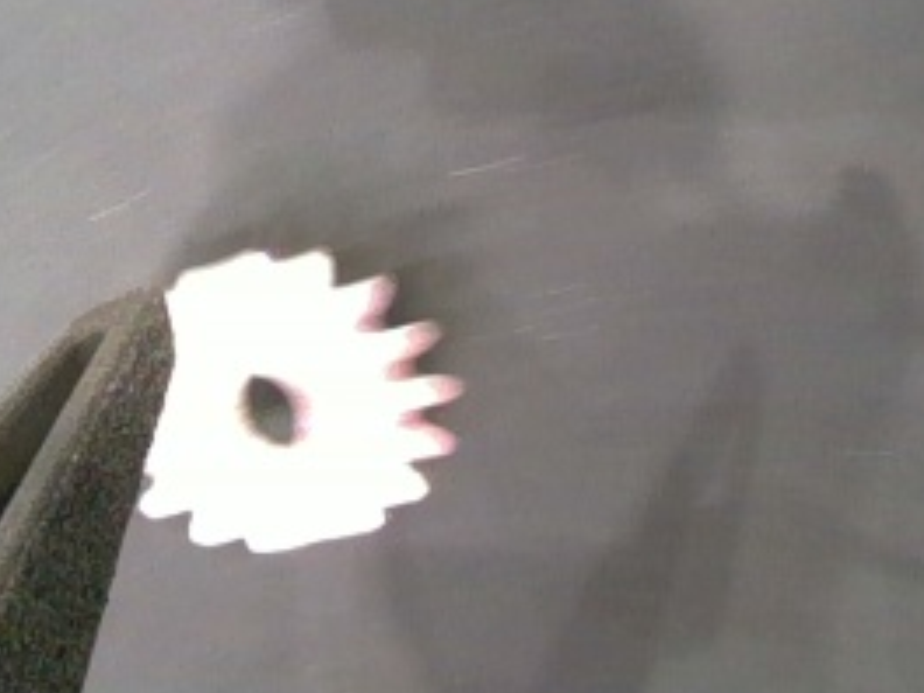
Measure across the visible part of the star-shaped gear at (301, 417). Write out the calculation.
Real size: about 4.9 cm
Edges: (285, 551), (322, 253)
Apparent size = sqrt((322 - 285)^2 + (551 - 253)^2) = 300 px
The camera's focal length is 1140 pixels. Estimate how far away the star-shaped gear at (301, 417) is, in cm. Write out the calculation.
Depth = focal length * real size / apparent size = 1140 * 4.9 / 300 = 18.6 cm
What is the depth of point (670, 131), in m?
0.190
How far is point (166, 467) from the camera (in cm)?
18.1
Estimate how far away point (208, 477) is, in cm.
18.2
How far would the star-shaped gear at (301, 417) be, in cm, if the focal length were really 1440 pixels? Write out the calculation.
Depth = focal length * real size / apparent size = 1440 * 4.9 / 300 = 23.5 cm
